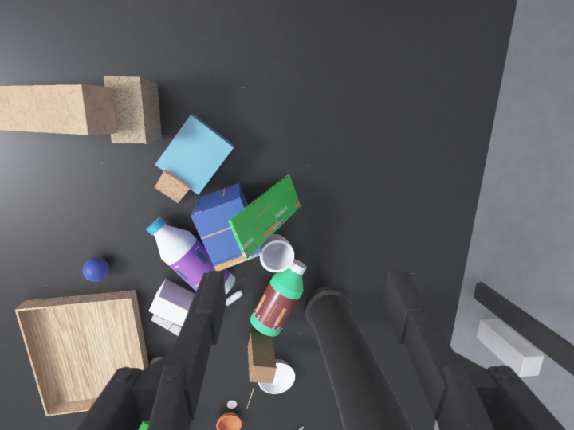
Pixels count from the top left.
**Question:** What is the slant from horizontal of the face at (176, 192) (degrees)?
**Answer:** 50

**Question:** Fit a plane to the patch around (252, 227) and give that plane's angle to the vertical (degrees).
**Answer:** 37

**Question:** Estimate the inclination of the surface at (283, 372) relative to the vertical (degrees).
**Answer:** 90

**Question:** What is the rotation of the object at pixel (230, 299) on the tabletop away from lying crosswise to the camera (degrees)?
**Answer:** 35

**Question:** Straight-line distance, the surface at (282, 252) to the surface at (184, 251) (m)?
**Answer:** 0.17

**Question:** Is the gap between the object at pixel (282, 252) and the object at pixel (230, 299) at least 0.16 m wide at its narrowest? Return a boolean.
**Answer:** False

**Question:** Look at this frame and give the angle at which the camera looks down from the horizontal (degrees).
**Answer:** 72

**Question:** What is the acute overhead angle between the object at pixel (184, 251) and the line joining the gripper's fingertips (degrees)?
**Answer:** 51

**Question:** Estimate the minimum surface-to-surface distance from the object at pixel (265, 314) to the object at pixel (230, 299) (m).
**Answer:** 0.03

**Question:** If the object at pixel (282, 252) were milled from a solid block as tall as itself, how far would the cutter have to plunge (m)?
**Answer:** 0.06

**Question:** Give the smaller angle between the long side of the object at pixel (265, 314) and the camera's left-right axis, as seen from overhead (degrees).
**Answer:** 62

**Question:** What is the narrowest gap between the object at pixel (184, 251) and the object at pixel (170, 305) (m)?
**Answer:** 0.02

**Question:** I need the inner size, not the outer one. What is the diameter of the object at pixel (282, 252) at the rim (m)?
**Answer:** 0.05

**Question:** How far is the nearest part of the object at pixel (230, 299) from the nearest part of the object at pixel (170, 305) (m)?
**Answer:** 0.04

